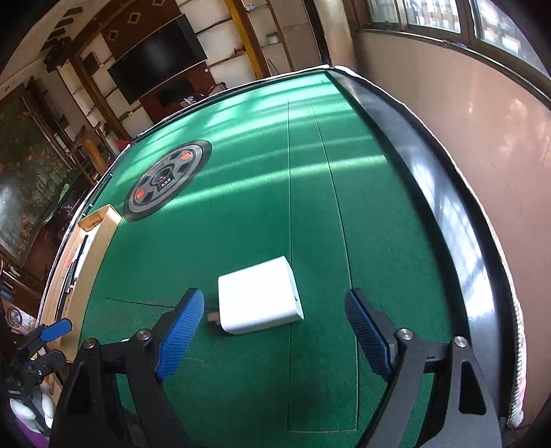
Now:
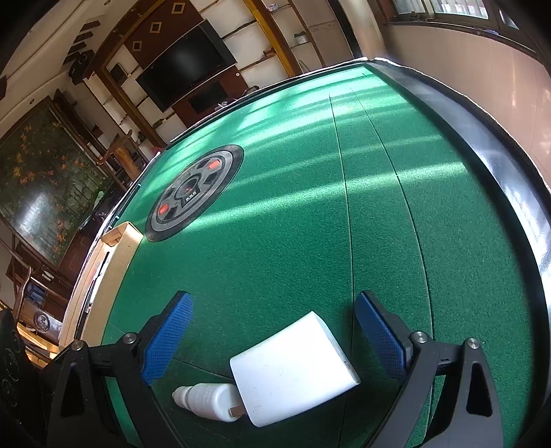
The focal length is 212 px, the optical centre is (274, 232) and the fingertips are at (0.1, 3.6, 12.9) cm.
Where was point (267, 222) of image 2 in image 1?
[230, 200]
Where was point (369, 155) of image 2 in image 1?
[311, 151]
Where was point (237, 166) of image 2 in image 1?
[206, 158]
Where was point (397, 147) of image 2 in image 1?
[334, 145]
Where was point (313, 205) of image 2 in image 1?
[265, 187]
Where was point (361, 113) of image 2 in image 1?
[311, 117]
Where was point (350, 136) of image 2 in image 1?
[299, 136]
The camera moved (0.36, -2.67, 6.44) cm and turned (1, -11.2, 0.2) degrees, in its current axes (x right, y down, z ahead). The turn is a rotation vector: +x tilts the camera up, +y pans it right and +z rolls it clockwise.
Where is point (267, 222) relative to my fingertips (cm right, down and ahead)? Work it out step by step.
Same point in image 1: (230, 200)
Lens distortion: too large to triangulate
Depth ≈ 19.8 cm
Right of the camera = (x - centre x) * depth / focal length = (267 - 274) * 19.8 / 212 = -0.7 cm
Down from the camera = (y - centre y) * depth / focal length = (222 - 232) * 19.8 / 212 = -0.9 cm
Offset = (right, down, depth) - fingertips = (-0.7, -0.9, 19.8) - (0.1, 3.6, 12.9) = (-0.8, -4.5, 6.9) cm
Between the fingers? no
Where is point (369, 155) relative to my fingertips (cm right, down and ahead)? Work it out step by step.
Same point in image 1: (311, 151)
Lens distortion: too large to triangulate
Depth ≈ 18.9 cm
Right of the camera ≈ 9.5 cm
Down from the camera ≈ -7.8 cm
Offset = (right, down, depth) - fingertips = (9.5, -7.8, 18.9) - (0.1, 3.6, 12.9) = (9.4, -11.4, 6.0) cm
Between the fingers? no
